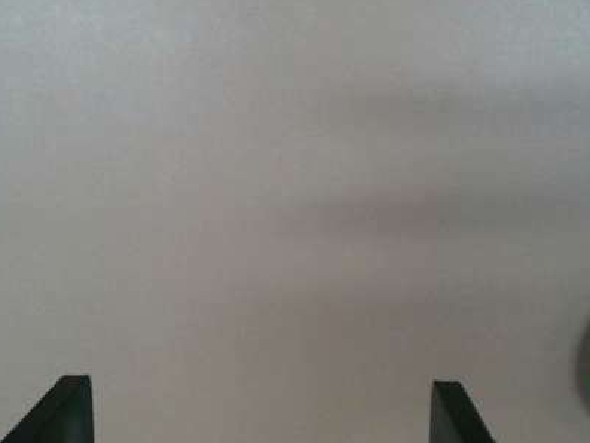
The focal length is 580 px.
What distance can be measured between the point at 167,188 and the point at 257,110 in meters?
0.104

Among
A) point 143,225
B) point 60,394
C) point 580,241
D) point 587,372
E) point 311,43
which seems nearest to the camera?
point 60,394

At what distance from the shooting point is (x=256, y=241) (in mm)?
521

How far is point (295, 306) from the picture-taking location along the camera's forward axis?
54.0 centimetres

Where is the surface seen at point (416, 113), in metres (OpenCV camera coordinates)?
(0.107, -0.095, 0.501)

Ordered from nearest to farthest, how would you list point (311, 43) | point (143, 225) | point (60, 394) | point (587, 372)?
point (60, 394)
point (311, 43)
point (143, 225)
point (587, 372)

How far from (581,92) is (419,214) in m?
0.181

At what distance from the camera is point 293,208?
1.692 feet

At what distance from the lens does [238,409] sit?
0.564m

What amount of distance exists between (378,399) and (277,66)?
1.090ft

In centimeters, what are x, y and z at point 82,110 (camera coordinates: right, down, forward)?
(-17.9, -9.4, 48.1)

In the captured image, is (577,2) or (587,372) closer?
(577,2)

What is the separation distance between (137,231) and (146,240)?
11 mm

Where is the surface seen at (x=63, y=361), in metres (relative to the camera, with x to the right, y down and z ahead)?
(-0.214, 0.129, 0.539)

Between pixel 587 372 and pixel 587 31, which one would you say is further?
pixel 587 372

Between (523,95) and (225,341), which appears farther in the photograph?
(225,341)

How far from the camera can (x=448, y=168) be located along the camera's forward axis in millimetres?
516

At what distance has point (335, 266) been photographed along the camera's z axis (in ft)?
1.748

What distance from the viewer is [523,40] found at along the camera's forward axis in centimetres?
49.1

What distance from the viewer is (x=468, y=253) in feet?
1.768

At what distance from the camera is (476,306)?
55.4 cm

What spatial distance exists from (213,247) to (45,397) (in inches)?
14.97

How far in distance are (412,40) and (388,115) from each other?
0.217ft
